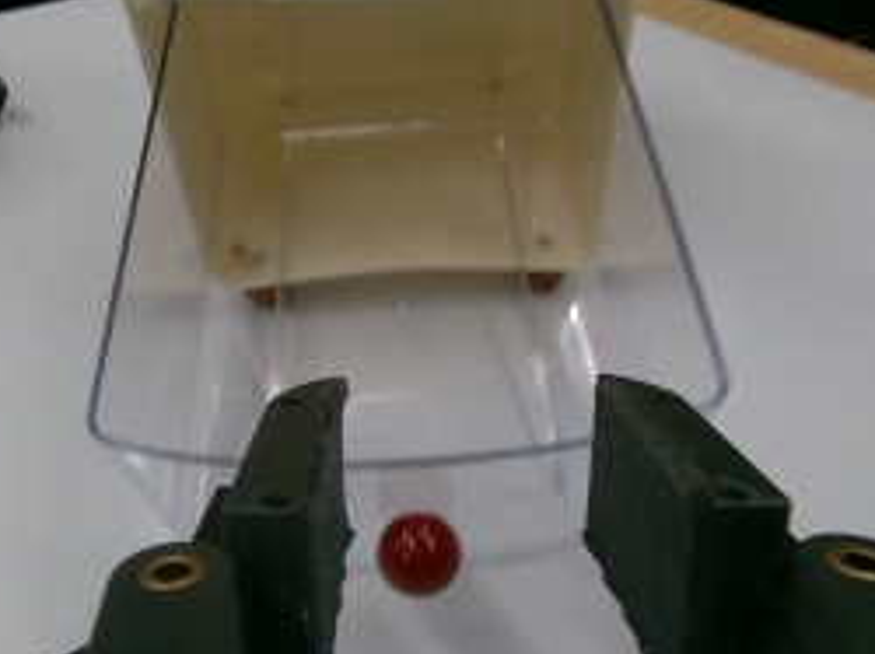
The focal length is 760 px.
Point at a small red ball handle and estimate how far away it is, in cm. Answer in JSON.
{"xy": [418, 554], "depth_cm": 14.4}
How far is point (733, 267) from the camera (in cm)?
27.7
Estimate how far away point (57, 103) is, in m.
0.400
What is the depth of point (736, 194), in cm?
31.1
